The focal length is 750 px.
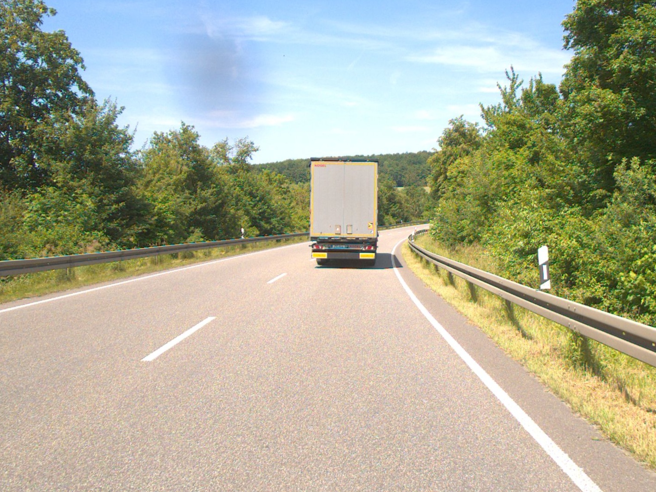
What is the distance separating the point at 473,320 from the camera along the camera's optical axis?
40.7 ft

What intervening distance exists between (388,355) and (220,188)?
4164cm

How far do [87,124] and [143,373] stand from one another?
96.8ft

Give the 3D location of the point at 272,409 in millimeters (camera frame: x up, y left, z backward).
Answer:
(-1297, 461, -6310)

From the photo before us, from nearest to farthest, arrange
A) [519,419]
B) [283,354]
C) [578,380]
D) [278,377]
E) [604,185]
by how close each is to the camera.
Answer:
[519,419] < [578,380] < [278,377] < [283,354] < [604,185]

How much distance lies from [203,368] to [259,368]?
61cm

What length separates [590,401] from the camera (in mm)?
6497

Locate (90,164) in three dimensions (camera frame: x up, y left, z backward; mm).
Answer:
(3485, 10616, -33948)

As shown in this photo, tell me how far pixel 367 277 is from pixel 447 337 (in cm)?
1304

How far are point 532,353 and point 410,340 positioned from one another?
1981mm

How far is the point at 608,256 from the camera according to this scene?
15014mm

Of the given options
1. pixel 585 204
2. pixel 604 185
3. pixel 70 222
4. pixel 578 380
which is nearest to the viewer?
pixel 578 380

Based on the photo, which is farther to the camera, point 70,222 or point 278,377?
point 70,222

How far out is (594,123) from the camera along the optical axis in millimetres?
16860

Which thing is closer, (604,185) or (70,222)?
(604,185)

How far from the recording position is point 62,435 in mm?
5624

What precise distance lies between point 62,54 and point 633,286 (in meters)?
27.1

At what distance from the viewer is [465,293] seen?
16.1 m

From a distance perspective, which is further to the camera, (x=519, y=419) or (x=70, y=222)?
(x=70, y=222)

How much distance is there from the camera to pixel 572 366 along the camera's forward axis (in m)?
8.06

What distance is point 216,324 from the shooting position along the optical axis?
39.4 ft

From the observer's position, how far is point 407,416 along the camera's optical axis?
6129 mm

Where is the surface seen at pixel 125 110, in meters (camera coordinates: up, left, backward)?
(6.01, 9.41, -35.16)
